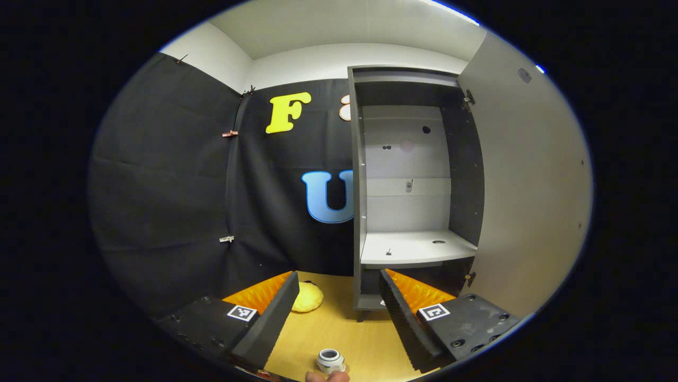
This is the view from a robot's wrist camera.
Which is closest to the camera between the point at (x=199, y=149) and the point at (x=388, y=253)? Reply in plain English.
Looks like the point at (x=388, y=253).
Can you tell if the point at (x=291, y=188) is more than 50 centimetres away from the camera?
Yes
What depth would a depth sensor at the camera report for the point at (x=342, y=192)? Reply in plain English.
Roughly 86.9 centimetres from the viewpoint.
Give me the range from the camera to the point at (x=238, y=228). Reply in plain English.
About 93.1 centimetres.
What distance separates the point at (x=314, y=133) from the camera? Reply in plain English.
Roughly 88.3 centimetres.
